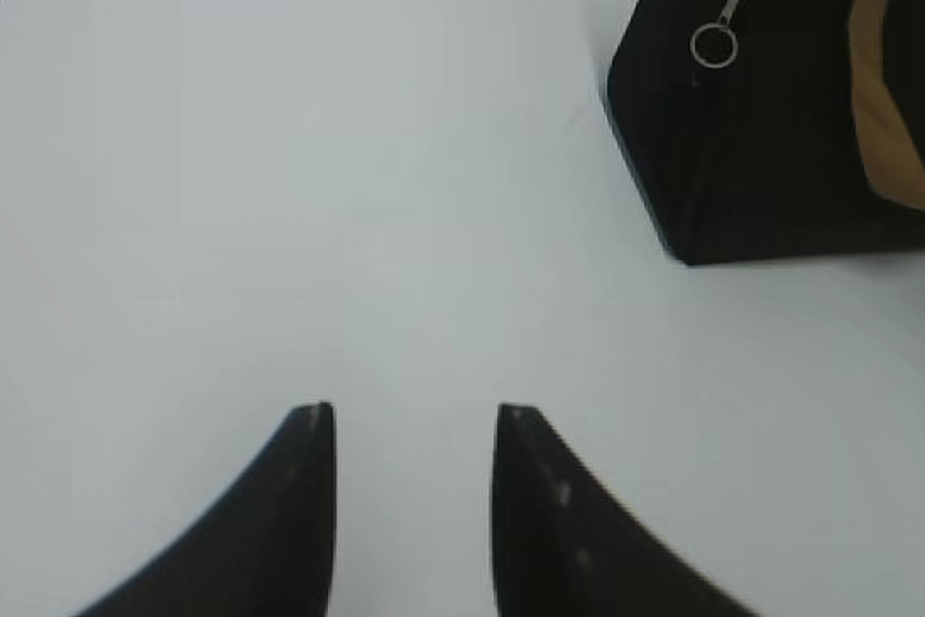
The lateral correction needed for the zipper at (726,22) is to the right.
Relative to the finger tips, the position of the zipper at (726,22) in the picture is higher.
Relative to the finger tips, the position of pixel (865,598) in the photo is lower.
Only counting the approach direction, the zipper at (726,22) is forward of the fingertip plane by 296 mm.
